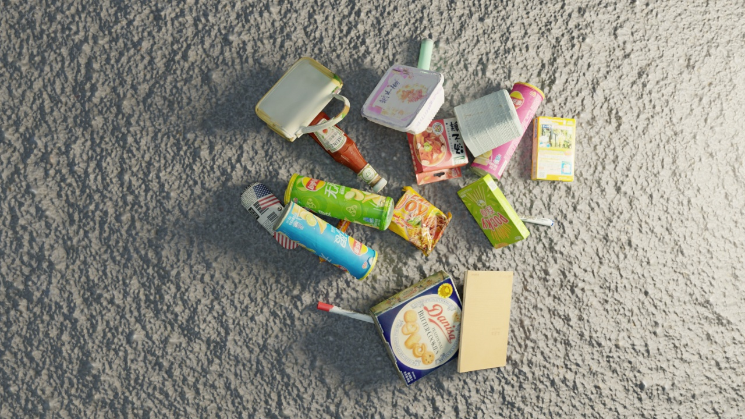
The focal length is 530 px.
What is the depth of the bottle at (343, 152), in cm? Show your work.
Edges: (313, 119), (382, 189)
True size parallel to the image plane ≈ 20.7 cm
Size in the image = √((382 - 313)² + (189 - 119)²) = 98 px
Distance from the camera = focal length × true size / size in the image = 530 × 20.7 / 98 = 111.9 cm
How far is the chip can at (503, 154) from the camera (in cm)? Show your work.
Edges: (532, 85), (482, 176)
True size parallel to the image plane ≈ 22.5 cm
Size in the image = √((532 - 482)² + (176 - 85)²) = 104 px
Distance from the camera = focal length × true size / size in the image = 530 × 22.5 / 104 = 114.7 cm
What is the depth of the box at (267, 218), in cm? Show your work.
Edges: (244, 190), (297, 246)
True size parallel to the image plane ≈ 16.1 cm
Size in the image = √((297 - 244)² + (246 - 190)²) = 77 px
Distance from the camera = focal length × true size / size in the image = 530 × 16.1 / 77 = 110.8 cm
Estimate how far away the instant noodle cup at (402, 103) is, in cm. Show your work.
Edges: (374, 88), (439, 110)
True size parallel to the image plane ≈ 14.0 cm
Size in the image = √((439 - 374)² + (110 - 88)²) = 69 px
Distance from the camera = focal length × true size / size in the image = 530 × 14.0 / 69 = 107.5 cm
